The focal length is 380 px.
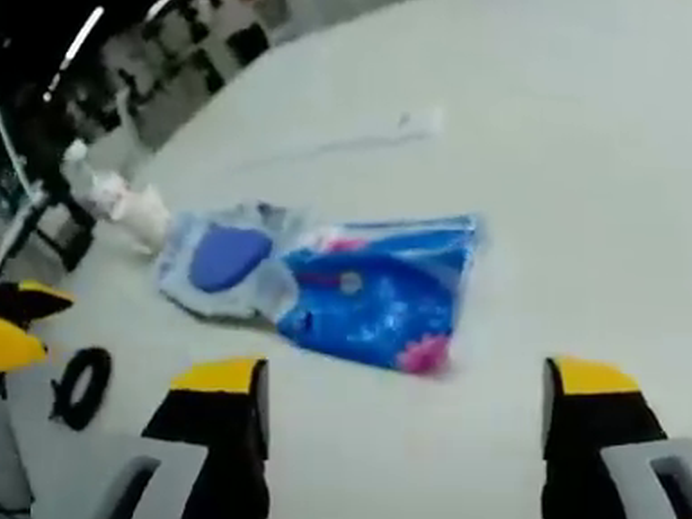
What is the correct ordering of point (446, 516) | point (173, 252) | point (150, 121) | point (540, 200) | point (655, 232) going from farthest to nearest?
point (150, 121), point (173, 252), point (540, 200), point (655, 232), point (446, 516)

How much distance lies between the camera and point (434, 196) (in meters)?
0.29

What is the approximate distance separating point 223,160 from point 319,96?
0.586ft

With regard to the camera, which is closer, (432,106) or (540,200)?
(540,200)

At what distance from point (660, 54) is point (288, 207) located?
1.385 ft

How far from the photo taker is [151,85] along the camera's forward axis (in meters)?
4.09

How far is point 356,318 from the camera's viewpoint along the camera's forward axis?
0.23 m

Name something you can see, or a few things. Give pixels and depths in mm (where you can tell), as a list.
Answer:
- white packet (223, 259): 347 mm
- tissue pack (387, 282): 234 mm
- black cable coil (79, 387)

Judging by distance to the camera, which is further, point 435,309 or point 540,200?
point 540,200

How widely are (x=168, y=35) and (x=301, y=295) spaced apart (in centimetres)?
494.3

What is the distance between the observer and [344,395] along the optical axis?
0.22 metres

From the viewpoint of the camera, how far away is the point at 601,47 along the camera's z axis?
299mm

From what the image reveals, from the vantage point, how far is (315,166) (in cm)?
40.5

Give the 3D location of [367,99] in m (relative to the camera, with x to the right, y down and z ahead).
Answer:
(0.025, -0.204, 0.458)

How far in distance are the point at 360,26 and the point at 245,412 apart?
88.1 centimetres

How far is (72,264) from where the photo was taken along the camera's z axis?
623 millimetres

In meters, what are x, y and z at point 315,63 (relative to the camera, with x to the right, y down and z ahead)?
(-0.069, -0.384, 0.687)

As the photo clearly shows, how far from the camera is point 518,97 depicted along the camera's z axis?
12.30 inches
